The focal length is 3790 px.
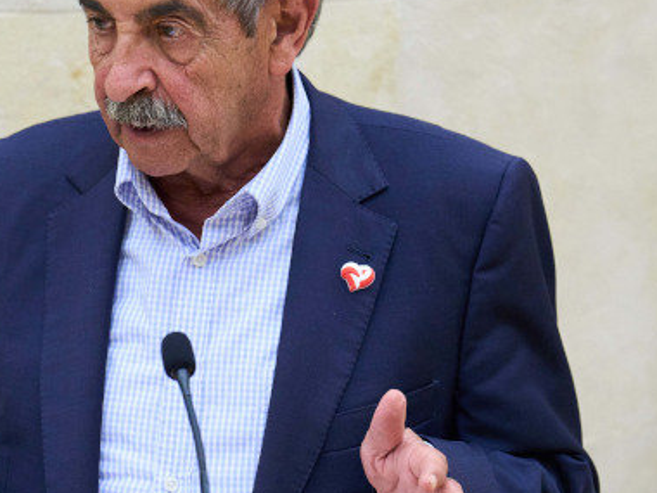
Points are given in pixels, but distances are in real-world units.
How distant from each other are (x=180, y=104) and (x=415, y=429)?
537 mm

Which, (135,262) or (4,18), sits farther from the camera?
(4,18)

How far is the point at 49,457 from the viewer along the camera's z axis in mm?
4961

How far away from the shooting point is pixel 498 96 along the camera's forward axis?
808 centimetres

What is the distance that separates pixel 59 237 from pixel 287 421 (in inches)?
21.8

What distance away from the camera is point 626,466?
8695 millimetres

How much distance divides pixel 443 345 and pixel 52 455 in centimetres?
54

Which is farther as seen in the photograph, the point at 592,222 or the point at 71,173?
the point at 592,222

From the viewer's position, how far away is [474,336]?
5.08m

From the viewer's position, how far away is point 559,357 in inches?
202

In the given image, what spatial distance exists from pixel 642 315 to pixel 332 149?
11.5 feet

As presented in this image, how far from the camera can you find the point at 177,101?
15.9ft

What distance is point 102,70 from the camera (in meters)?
4.87

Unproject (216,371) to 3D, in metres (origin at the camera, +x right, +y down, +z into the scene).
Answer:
(-0.15, 0.16, 4.96)

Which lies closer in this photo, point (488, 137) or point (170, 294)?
point (170, 294)

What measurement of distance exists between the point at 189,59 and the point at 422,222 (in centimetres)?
46

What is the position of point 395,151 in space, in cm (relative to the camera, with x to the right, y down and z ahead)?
(9, -13, 530)

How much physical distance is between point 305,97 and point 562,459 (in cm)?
67

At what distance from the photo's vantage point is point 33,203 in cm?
535

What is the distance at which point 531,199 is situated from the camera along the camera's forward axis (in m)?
5.25

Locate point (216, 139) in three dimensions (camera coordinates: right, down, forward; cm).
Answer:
(-15, -14, 493)
